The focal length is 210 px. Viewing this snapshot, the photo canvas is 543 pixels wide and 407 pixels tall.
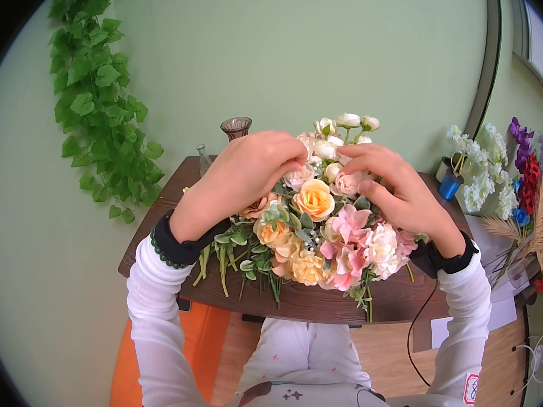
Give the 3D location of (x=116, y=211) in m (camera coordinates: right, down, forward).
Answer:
(-0.613, 0.022, 0.651)

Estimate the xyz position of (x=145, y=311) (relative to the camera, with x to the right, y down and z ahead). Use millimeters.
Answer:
(-177, 145, 219)

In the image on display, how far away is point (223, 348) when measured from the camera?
0.940m

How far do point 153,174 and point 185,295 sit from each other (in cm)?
54.8

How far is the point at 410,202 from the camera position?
0.569 ft

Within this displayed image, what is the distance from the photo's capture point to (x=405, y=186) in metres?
0.177

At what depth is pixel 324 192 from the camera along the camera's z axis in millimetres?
227

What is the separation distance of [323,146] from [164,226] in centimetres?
21.2

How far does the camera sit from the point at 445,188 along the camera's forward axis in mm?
592

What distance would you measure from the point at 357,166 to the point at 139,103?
69.9 centimetres

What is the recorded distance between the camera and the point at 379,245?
178 millimetres

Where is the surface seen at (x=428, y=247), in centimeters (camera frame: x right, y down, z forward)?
(22.0, 6.0, 22.6)

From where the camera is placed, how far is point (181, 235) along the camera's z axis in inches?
7.65

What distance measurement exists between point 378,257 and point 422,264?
121 millimetres

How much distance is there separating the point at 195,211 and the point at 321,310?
37.3 centimetres

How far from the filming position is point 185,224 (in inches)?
7.55

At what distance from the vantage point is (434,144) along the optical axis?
0.621m

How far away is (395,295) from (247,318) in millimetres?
908
